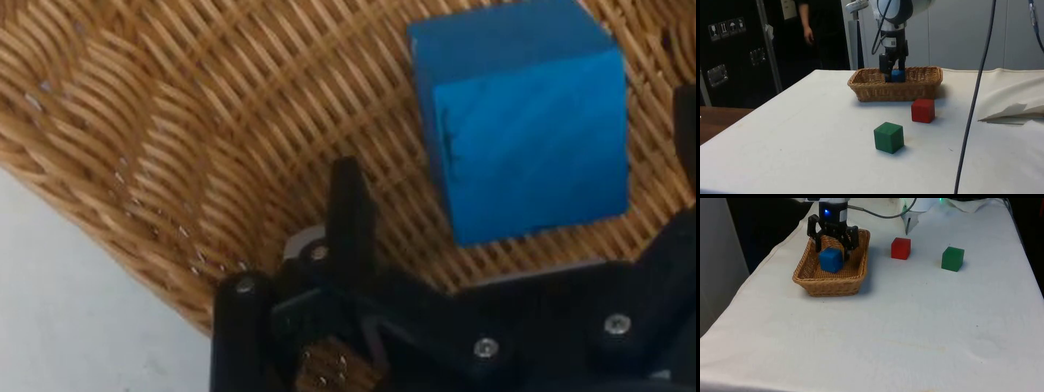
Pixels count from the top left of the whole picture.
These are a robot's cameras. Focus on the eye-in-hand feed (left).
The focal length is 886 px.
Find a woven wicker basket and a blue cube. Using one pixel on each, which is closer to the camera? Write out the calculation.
Woven wicker basket: pixel (158, 88), depth ≈ 26.4 cm
Blue cube: pixel (525, 117), depth ≈ 22.8 cm
Compare the depths: 22.8 < 26.4
Closer to the camera: blue cube
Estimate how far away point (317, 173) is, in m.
0.293
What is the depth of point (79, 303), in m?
0.329
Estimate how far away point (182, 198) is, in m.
0.258
